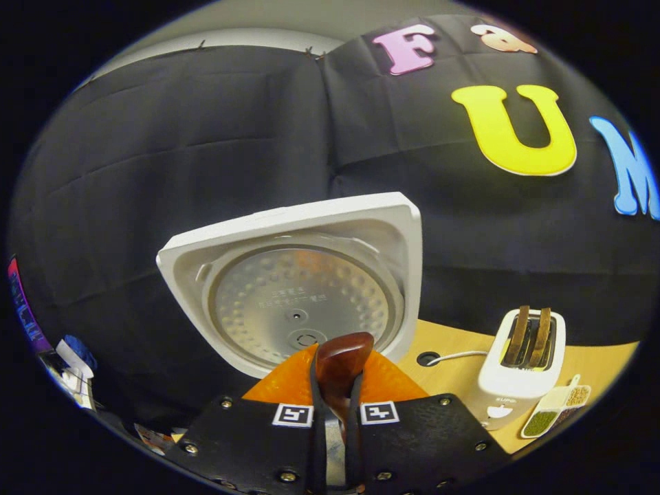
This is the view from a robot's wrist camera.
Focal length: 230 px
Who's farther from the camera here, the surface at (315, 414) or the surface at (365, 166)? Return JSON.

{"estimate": "surface at (365, 166)"}

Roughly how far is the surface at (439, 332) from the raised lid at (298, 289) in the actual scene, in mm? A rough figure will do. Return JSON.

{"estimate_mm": 497}

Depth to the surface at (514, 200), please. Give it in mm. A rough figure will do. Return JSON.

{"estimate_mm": 369}

